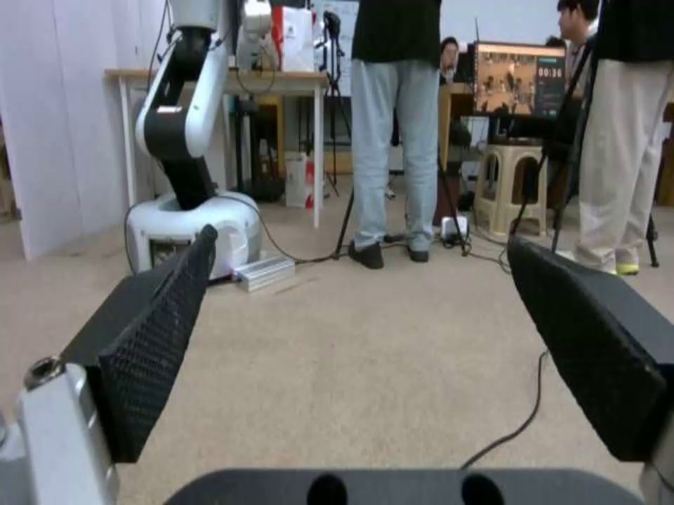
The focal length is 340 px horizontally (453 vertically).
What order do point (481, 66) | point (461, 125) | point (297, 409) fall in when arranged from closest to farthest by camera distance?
1. point (297, 409)
2. point (481, 66)
3. point (461, 125)

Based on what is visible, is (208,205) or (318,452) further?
(208,205)

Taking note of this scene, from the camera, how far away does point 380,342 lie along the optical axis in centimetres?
101.7

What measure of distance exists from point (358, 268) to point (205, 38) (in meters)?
0.971

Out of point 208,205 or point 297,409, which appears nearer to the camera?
point 297,409

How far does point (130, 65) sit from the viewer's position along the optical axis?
2063 mm

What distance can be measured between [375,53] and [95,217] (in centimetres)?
163.8

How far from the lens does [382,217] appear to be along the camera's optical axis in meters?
1.474

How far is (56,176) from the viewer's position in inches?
64.86

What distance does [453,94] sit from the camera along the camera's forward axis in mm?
2050

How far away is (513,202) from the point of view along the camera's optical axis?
1892 mm

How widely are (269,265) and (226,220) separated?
8.40 inches

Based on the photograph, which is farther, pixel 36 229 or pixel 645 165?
pixel 36 229

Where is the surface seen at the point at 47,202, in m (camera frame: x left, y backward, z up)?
(1.366, -1.611, 0.187)

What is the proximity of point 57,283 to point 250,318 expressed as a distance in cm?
84.4

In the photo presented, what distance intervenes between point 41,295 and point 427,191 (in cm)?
152.9

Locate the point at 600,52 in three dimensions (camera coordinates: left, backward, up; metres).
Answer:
(-0.976, -1.247, 0.560)

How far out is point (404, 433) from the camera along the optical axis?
72.0cm

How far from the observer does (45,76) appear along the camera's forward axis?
159.0cm

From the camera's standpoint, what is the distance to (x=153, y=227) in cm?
124.8

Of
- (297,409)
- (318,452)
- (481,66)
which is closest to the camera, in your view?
(318,452)

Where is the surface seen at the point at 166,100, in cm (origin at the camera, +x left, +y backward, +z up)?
(64.3, -128.7, 43.7)

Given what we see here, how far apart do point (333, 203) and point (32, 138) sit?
1.666 m
